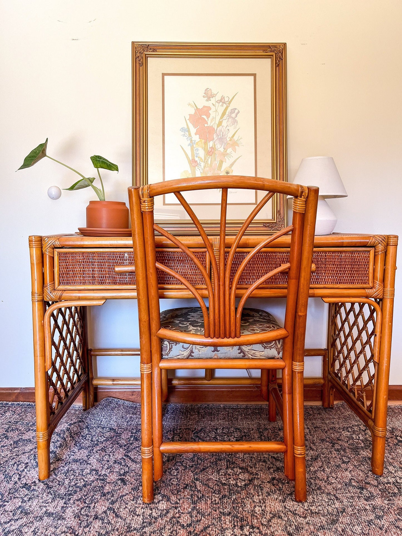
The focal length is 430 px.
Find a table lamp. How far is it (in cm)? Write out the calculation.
Pixel: (326, 186)
Edge pixels: (315, 156), (330, 234)
Size in the image = sqrt((330 - 315)^2 + (234 - 156)^2) = 79 px
True size: about 28.0 cm
Depth = focal length * true size / size in the image = 430 * 28.0 / 79 = 152.4 cm
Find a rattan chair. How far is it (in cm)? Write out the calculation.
Pixel: (222, 318)
Edge pixels: (219, 449), (222, 176)
Size in the image = sqrt((222 - 219)^2 + (449 - 176)^2) = 273 px
True size: about 76.5 cm
Depth = focal length * true size / size in the image = 430 * 76.5 / 273 = 120.5 cm
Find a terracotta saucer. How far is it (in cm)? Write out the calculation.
Pixel: (104, 232)
Edge pixels: (78, 230), (131, 232)
Size in the image = sqrt((131 - 78)^2 + (232 - 230)^2) = 53 px
True size: about 18.0 cm
Depth = focal length * true size / size in the image = 430 * 18.0 / 53 = 146.0 cm
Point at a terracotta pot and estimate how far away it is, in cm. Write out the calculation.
Pixel: (107, 215)
Edge pixels: (86, 214), (128, 216)
Size in the image = sqrt((128 - 86)^2 + (216 - 214)^2) = 42 px
True size: about 14.8 cm
Depth = focal length * true size / size in the image = 430 * 14.8 / 42 = 151.5 cm
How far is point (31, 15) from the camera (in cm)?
171.6
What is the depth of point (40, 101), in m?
1.744
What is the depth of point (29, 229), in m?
1.787
